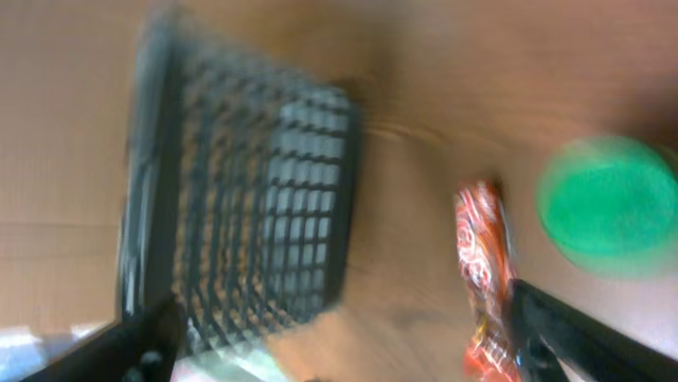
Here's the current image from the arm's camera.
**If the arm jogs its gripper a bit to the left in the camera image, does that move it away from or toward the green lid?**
Away from.

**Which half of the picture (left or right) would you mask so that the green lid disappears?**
Right.

